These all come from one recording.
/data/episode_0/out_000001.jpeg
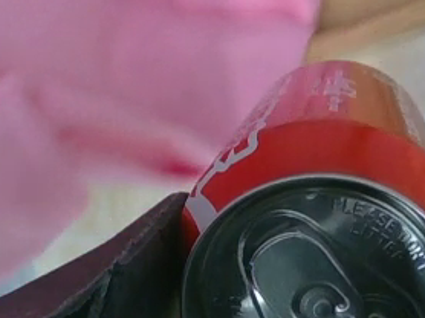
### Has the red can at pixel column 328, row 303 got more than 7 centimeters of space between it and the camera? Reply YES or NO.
YES.

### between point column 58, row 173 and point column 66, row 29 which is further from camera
point column 66, row 29

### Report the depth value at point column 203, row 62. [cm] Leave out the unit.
36.3

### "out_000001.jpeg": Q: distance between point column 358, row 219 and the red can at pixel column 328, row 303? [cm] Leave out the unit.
1.8

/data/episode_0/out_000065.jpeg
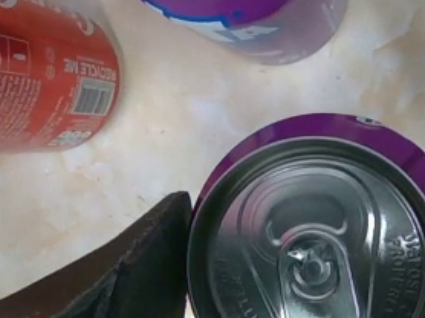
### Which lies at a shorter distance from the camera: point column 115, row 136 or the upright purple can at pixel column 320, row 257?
upright purple can at pixel column 320, row 257

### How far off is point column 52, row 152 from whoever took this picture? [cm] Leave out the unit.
29.6

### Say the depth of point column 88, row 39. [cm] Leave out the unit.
25.5

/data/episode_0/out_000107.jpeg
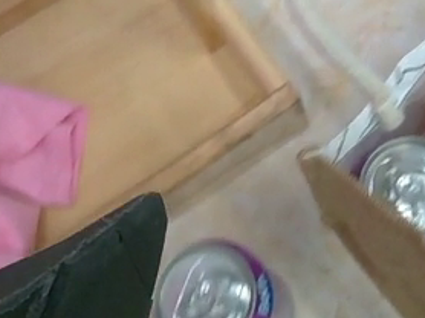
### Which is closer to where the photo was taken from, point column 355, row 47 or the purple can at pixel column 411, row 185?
purple can at pixel column 411, row 185

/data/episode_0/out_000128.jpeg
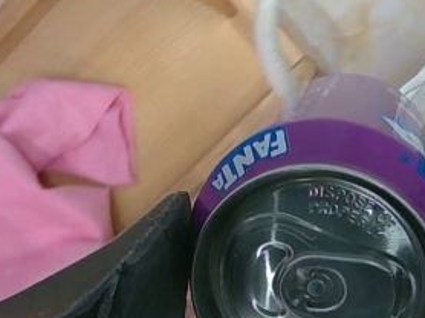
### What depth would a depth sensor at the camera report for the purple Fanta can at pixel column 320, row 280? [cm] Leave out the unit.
12.2

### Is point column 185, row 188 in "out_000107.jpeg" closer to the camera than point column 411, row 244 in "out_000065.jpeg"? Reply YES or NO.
NO.

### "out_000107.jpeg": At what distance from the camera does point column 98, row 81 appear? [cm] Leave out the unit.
49.7

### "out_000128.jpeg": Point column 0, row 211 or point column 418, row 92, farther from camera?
point column 0, row 211

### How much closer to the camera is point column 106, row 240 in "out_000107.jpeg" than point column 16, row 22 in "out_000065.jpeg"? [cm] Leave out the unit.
8.7

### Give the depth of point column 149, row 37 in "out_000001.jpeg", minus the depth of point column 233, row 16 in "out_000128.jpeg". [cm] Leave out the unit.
-10.9

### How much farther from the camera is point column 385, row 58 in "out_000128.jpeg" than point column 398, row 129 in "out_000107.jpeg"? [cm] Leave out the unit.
12.6

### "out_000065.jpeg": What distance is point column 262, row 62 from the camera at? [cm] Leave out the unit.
25.9

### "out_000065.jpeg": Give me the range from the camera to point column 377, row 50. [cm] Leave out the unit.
25.2

